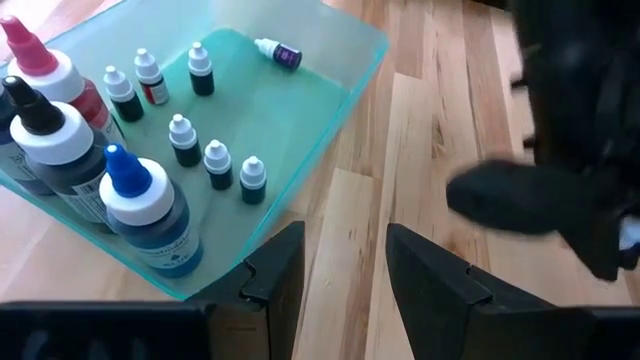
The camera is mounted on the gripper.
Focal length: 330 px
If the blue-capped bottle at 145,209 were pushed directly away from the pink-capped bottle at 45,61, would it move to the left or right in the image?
right
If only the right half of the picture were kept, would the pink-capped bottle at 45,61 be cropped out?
yes
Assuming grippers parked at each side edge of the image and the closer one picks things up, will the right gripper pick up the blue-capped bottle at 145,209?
no
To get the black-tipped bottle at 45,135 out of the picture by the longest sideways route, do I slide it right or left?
right
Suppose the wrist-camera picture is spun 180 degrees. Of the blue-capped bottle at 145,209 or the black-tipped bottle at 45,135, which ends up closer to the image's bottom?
the black-tipped bottle
